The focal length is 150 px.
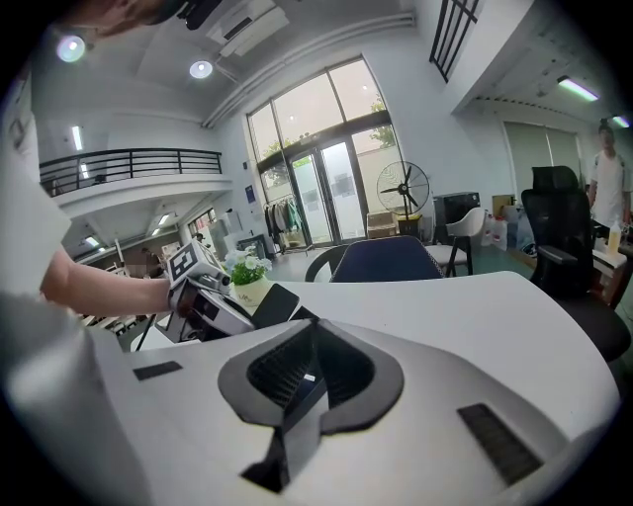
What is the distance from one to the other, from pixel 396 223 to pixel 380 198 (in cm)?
81.9

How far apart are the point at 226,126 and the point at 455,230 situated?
5907 millimetres

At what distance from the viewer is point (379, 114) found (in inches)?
90.96

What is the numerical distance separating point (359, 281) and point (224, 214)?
476.0cm

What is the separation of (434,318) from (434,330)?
0.031 metres

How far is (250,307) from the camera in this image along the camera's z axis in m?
0.435

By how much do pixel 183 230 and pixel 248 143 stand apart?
426.6 cm

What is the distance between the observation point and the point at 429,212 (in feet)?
7.598

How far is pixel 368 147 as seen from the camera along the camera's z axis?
2.716m

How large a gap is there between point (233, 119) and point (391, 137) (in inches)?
170.96

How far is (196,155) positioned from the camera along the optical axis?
314.9 centimetres

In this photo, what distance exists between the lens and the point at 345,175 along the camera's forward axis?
3076 millimetres

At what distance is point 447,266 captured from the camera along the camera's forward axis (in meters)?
0.880

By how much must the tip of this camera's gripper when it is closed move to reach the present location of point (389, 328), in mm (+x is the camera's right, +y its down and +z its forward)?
(143, 100, 139)

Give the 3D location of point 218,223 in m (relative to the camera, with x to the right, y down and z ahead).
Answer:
(-3.046, -0.723, 4.094)

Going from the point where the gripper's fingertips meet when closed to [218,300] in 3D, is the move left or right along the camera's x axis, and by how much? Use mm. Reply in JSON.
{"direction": "left", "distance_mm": 127}

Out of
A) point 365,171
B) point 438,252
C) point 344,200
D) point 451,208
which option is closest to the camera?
point 438,252

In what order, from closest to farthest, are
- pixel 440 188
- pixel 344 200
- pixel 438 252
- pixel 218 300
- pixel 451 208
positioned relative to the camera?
pixel 218 300 < pixel 438 252 < pixel 451 208 < pixel 440 188 < pixel 344 200

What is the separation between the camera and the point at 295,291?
1.608 ft

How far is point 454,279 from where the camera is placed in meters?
0.306

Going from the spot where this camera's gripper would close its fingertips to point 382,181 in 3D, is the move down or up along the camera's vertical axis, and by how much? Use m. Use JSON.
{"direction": "up", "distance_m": 1.071}

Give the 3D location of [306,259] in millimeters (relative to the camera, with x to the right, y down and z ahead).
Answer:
(-240, 269, 3286)

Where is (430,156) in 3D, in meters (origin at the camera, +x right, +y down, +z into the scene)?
(2.068, -1.652, 2.080)

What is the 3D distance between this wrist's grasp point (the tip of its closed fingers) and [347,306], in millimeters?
269

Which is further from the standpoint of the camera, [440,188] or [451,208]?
[440,188]

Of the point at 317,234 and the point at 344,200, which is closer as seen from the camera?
the point at 344,200

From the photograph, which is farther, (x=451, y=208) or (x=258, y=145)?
(x=258, y=145)
